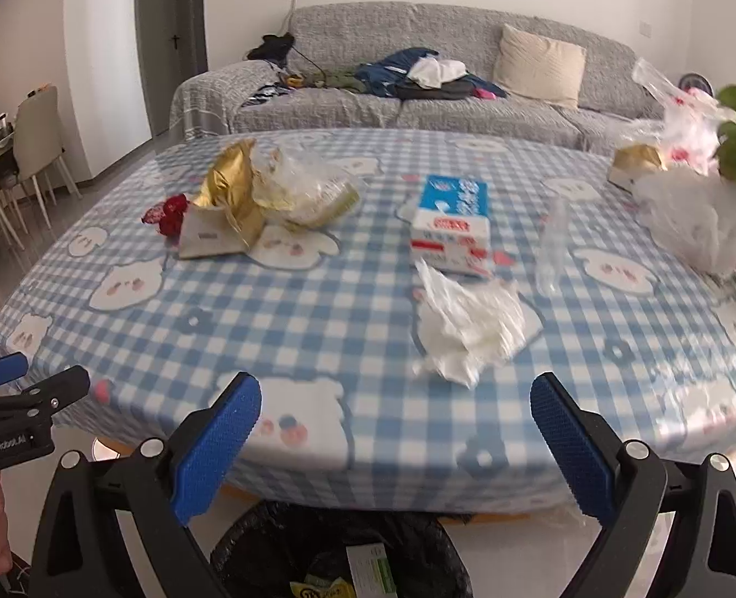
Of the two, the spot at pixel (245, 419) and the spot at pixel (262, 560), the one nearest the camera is the spot at pixel (245, 419).
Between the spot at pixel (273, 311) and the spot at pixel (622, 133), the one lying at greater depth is the spot at pixel (622, 133).
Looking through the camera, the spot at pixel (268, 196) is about 28.8 cm away.
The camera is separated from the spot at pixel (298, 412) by 20.0 cm.
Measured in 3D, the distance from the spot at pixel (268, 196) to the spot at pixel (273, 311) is 10.6 cm.
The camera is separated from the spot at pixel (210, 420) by 8.2 cm.
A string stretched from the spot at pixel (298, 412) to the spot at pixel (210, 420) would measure 12.3 cm.
